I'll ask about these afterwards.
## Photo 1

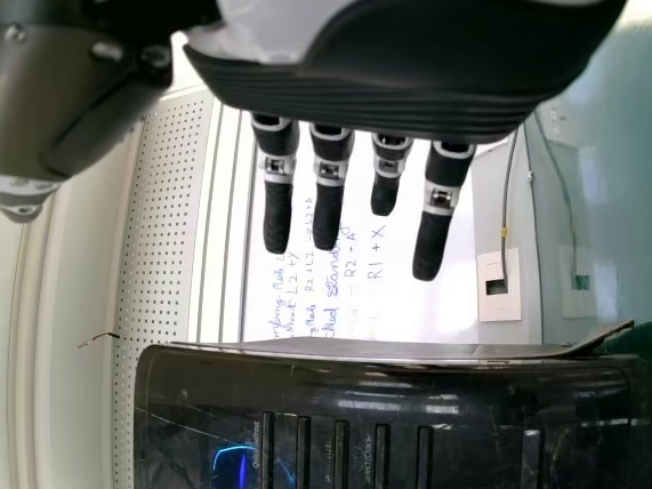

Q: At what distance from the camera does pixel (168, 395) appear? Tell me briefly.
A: Looks like 7.8 in.
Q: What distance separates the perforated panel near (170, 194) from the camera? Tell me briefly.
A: Looks like 42.2 in.
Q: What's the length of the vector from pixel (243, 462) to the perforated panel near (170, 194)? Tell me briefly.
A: Straight line: 39.3 in.
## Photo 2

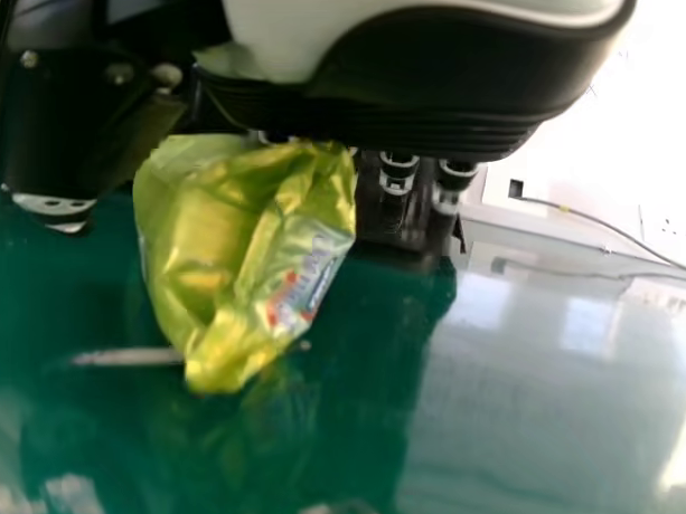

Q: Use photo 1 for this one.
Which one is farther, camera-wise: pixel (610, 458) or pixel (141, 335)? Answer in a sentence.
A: Pixel (141, 335) is further away.
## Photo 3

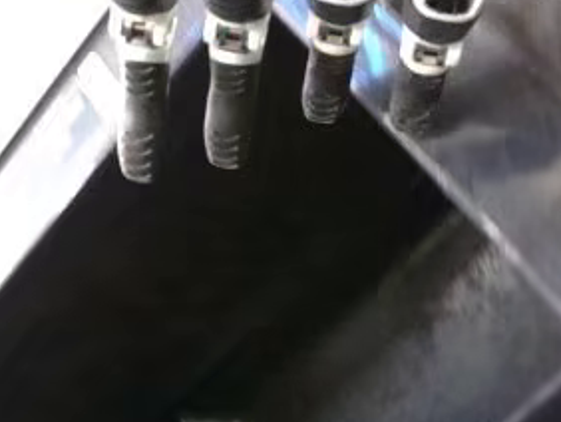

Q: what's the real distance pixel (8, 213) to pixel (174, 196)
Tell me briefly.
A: Around 2.3 in, point to point.
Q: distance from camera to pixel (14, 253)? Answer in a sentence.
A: That's 9.3 in.
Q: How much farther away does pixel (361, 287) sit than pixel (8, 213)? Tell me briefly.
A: By about 8.8 in.
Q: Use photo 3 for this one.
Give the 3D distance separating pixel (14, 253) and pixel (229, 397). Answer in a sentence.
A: My estimate is 11.3 in.
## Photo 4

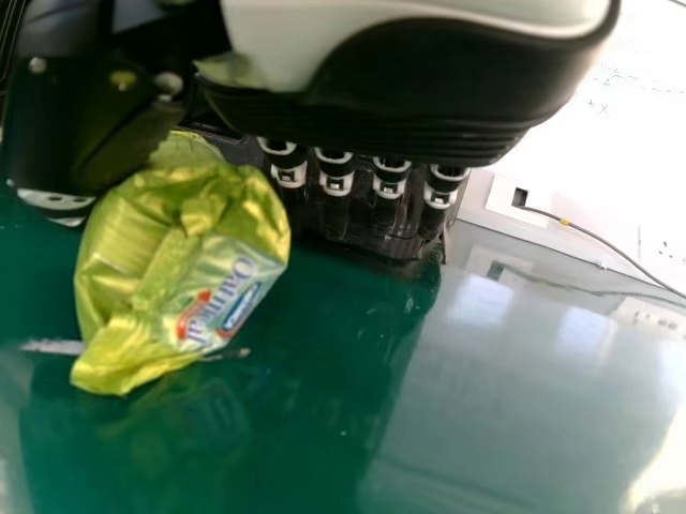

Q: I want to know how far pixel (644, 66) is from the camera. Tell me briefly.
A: 21.2 in from the camera.
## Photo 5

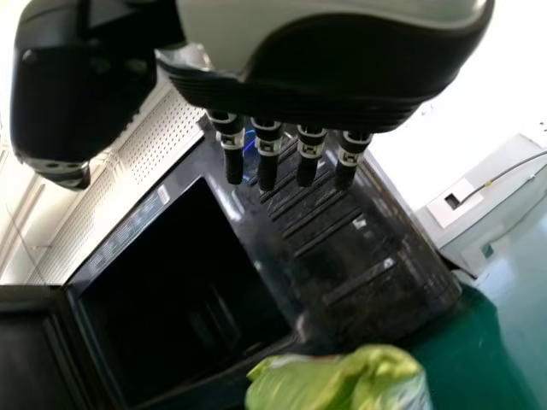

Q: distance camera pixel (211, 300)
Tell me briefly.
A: About 24.5 in.
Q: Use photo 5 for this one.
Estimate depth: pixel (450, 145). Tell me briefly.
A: Maybe 26.2 in.
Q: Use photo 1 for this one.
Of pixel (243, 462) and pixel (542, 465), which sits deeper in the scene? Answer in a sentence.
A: Pixel (243, 462) is the more distant one.
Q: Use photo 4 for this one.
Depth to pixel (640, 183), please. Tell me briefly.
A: Estimated at 23.0 in.
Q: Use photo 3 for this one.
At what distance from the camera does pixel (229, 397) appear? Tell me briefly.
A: About 19.5 in from the camera.
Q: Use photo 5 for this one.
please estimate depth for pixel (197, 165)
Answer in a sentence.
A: I'd say 12.1 in.
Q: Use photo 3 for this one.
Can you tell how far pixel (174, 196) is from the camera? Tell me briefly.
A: 10.1 in, roughly.
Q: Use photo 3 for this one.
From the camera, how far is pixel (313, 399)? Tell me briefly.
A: Close to 19.4 in.
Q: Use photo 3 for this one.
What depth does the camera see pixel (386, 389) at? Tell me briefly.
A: Somewhere near 18.4 in.
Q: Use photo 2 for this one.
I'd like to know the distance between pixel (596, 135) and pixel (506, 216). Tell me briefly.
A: Close to 8.7 in.
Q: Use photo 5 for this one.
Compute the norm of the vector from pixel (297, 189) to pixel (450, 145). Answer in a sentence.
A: It's about 22.7 in.
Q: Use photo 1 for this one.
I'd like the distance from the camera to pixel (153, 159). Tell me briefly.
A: Maybe 44.7 in.
